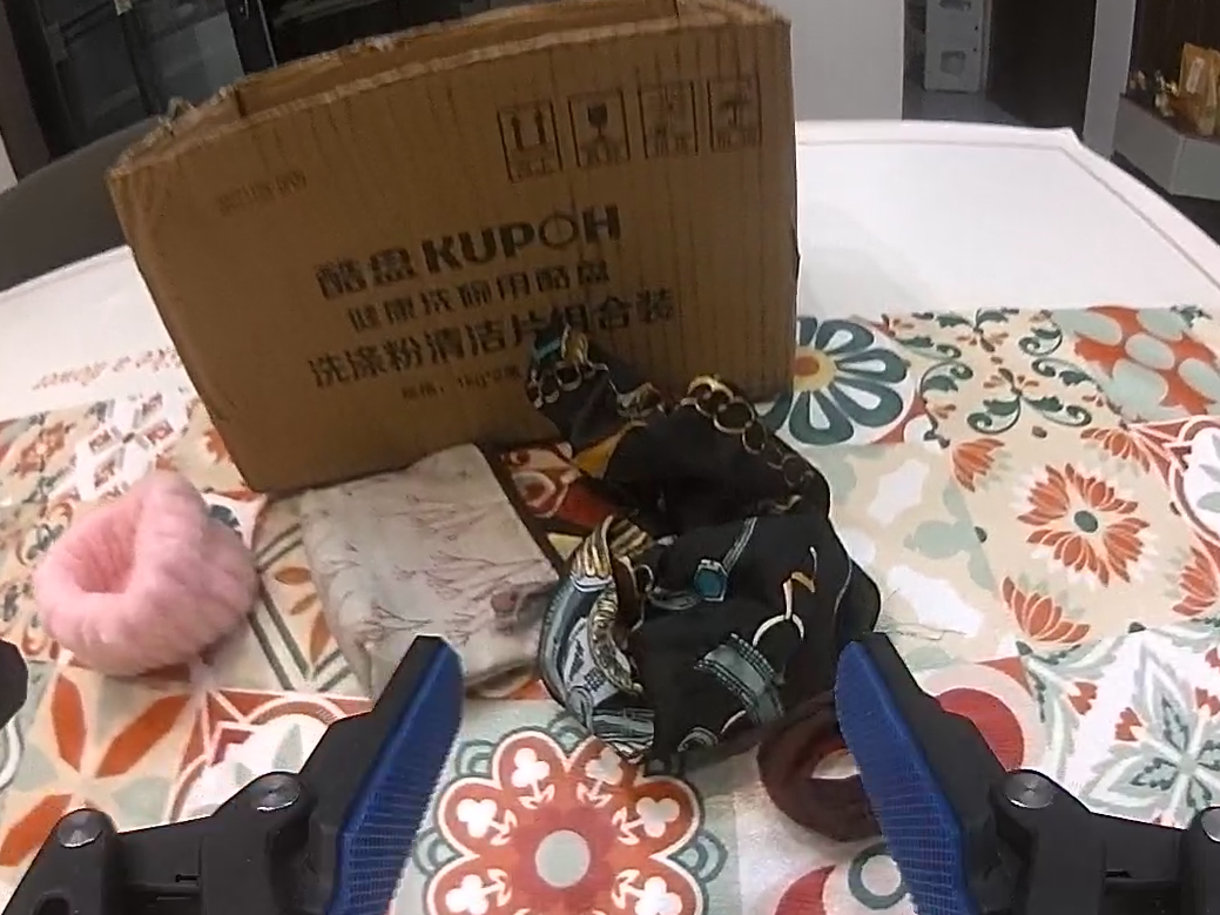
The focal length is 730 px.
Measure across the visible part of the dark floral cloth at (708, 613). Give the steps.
Physical size ≈ 9.6 cm
Opposite edges: (698, 379), (714, 745)
Size in pixels = √((714 - 698)² + (745 - 379)²) = 366 px
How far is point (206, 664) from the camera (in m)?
0.220
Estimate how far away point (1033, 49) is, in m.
2.436
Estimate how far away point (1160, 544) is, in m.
0.215
